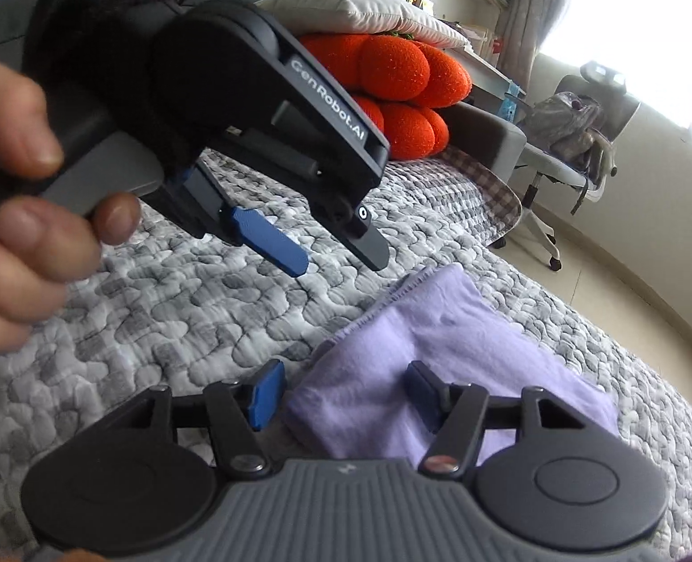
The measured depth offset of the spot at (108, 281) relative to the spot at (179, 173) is 60 mm.
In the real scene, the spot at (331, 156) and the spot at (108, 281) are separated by 167 mm, point to point.
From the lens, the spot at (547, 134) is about 1164 mm away.
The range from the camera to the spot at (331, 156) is 107 mm.
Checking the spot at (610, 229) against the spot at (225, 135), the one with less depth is the spot at (225, 135).
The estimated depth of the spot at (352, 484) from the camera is 51 mm.
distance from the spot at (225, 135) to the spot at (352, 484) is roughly 114 mm
